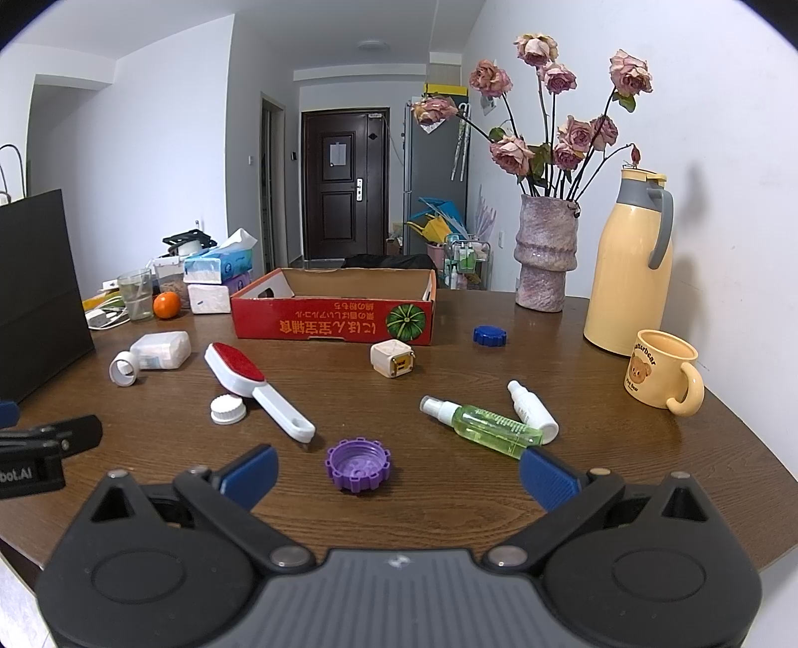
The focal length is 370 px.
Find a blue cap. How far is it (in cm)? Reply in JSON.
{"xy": [489, 335], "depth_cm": 57.5}
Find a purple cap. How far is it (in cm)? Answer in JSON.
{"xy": [358, 465], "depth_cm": 32.2}
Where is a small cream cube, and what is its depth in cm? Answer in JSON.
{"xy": [393, 359], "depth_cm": 46.6}
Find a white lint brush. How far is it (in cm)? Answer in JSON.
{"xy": [255, 389], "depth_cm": 39.7}
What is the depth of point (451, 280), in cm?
230.7
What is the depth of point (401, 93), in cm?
394.7
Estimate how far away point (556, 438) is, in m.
0.365
